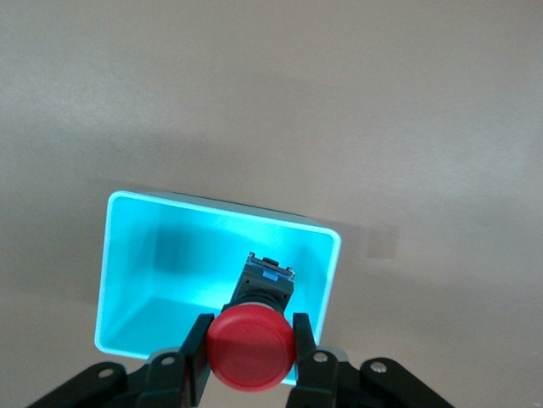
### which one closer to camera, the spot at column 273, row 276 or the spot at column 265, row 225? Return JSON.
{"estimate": "spot at column 273, row 276"}

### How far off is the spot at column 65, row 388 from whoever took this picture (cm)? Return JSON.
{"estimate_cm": 9.9}

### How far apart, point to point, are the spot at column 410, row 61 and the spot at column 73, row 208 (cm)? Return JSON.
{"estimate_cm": 29.2}

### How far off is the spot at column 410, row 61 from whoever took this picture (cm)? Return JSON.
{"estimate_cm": 24.9}

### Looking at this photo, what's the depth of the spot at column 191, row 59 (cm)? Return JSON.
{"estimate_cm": 25.0}

